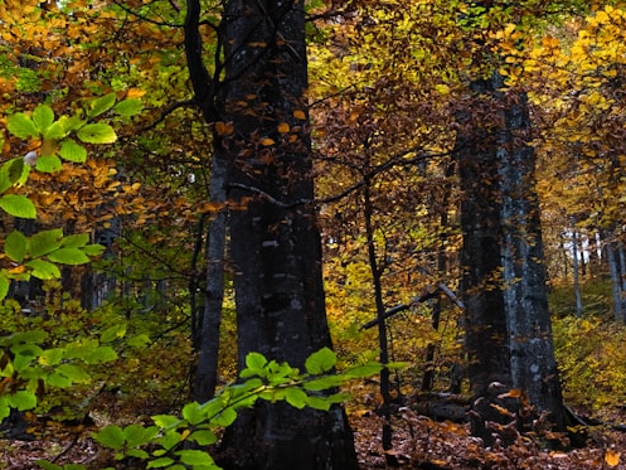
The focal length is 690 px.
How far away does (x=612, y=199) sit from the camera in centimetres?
799

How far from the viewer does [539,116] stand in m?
10.5

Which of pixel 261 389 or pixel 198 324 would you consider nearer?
pixel 261 389

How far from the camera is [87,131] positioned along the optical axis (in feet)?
5.10

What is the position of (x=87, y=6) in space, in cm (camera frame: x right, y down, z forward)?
(-205, -207, 626)

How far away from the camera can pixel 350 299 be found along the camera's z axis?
447 inches

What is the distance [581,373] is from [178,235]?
9.93 m

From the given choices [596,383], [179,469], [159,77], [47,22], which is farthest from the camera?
[596,383]

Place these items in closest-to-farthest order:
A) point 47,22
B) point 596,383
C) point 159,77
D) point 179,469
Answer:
1. point 179,469
2. point 47,22
3. point 159,77
4. point 596,383

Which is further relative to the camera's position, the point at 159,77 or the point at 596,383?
the point at 596,383

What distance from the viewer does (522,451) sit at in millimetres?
6197

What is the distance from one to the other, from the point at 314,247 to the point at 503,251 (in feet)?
17.9

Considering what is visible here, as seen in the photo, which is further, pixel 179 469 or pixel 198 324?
pixel 198 324

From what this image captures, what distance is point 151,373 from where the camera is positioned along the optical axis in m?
7.86

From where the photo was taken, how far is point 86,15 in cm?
634

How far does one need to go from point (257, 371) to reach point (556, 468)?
6635 millimetres

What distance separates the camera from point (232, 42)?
23.2 feet

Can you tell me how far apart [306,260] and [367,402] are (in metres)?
1.95

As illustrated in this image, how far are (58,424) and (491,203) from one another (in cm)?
636

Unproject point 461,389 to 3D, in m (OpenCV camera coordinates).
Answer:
(3.26, 3.42, 15.12)

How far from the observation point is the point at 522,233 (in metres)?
10.1

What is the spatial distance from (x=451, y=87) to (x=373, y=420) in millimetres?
5730

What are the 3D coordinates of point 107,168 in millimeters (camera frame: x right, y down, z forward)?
(-1716, -553, 5698)
